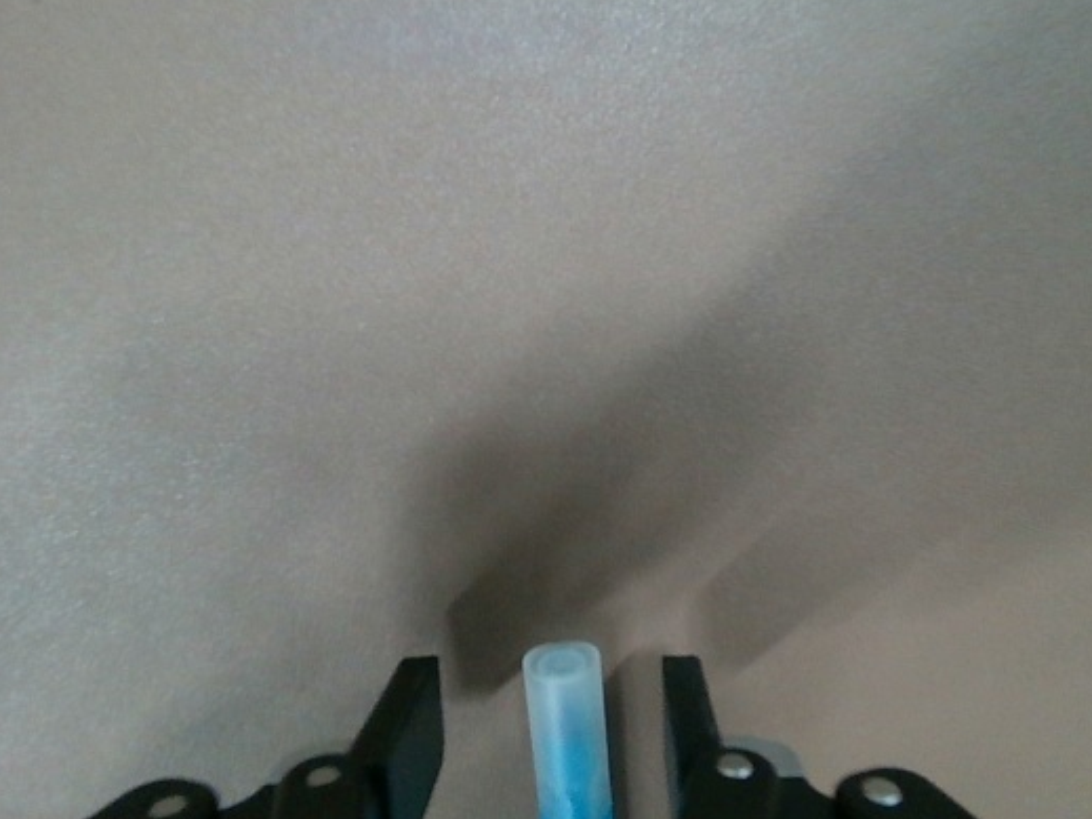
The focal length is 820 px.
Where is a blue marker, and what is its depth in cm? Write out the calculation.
Position in the image: (564, 676)
Endpoints: (538, 776), (609, 771)
Size in the image = sqrt((609 - 538)^2 + (776 - 771)^2) = 71 px
Real size: about 1.5 cm
Distance = focal length * real size / size in the image = 820 * 1.5 / 71 = 17.3 cm
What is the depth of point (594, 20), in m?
0.141
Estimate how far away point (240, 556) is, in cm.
15.8
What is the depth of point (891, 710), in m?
0.177
